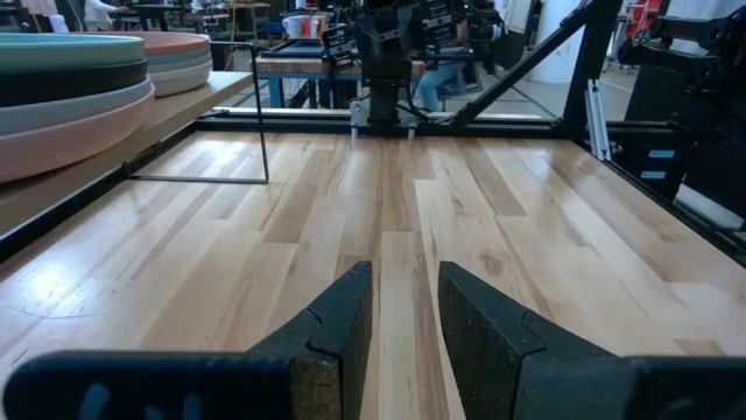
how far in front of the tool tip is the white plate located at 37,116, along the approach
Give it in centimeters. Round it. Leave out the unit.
6
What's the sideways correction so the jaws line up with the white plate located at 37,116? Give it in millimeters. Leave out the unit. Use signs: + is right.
-152
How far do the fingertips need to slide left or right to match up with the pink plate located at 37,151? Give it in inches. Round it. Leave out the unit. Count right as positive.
-6
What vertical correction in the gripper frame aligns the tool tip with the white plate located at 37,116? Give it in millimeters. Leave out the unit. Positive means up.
40
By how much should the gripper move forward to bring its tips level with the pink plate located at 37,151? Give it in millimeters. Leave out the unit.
65
